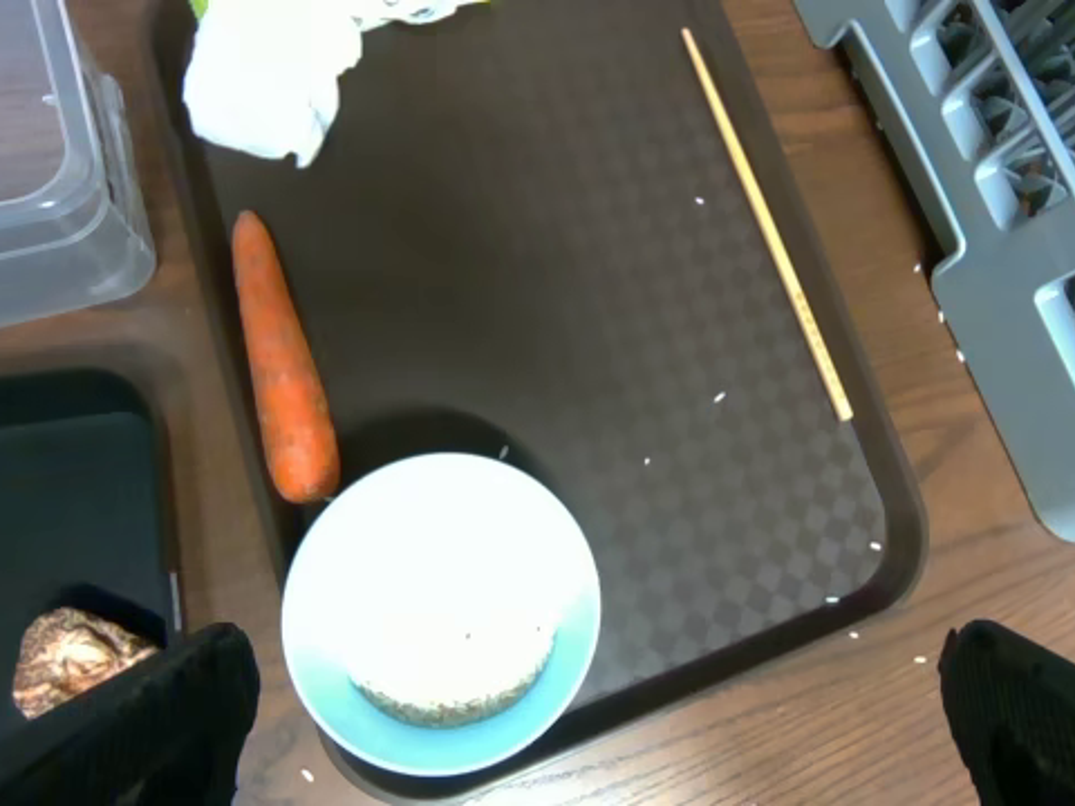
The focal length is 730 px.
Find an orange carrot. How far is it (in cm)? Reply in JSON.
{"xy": [296, 428], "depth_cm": 30.1}
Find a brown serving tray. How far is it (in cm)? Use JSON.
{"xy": [540, 301], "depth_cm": 36.4}
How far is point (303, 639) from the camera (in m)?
0.27
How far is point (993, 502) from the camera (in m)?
0.40
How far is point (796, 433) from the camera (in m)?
0.38
